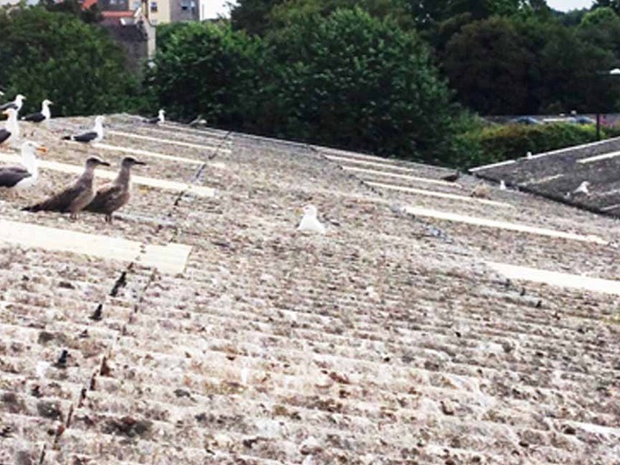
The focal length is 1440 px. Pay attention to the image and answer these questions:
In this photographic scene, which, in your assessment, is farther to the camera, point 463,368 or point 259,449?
point 463,368

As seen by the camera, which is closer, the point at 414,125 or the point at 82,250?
the point at 82,250

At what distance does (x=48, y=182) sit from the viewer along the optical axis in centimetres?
1612

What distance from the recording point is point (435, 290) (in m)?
11.6

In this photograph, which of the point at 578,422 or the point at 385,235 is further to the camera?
the point at 385,235

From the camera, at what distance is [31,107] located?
51471mm

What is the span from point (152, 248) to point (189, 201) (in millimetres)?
5264

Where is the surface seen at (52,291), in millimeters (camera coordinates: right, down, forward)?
(-1478, 339, 8288)

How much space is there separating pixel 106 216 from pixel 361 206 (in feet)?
24.8

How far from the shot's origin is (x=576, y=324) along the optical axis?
35.4ft

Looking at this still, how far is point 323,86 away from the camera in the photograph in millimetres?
48034

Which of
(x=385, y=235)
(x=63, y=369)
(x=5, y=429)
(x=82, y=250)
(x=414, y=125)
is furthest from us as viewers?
(x=414, y=125)

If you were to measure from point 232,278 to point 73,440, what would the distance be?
17.1ft

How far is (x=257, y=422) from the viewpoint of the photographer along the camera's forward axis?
591 cm

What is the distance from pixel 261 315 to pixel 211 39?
4507cm

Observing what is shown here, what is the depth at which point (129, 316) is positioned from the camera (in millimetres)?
7846

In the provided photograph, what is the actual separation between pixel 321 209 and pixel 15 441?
13.6 m

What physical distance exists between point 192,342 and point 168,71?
46.3m

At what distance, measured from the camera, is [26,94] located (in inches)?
2090

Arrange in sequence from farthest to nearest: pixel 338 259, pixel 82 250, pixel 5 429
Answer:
1. pixel 338 259
2. pixel 82 250
3. pixel 5 429

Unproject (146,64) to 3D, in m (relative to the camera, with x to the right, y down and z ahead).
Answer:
(-7.01, -7.20, 61.72)

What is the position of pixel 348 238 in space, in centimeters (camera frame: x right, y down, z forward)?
(41, 6, 1528)

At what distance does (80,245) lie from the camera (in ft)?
35.5
